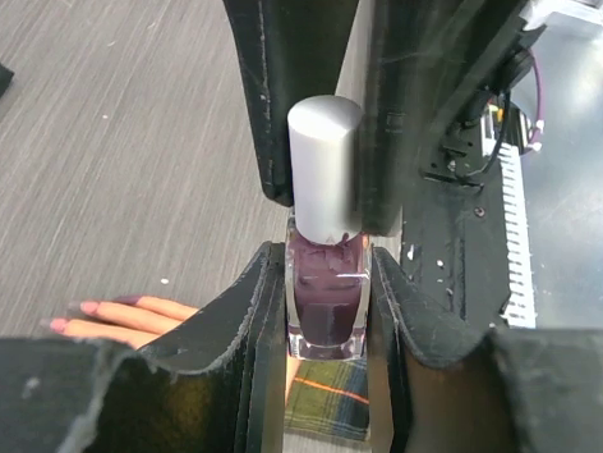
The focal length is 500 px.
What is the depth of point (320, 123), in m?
0.098
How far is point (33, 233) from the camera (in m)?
0.387
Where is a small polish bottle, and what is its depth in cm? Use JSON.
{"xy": [328, 257], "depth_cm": 11.5}
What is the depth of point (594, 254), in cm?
50.1
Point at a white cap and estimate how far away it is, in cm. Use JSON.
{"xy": [323, 123], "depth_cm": 9.8}
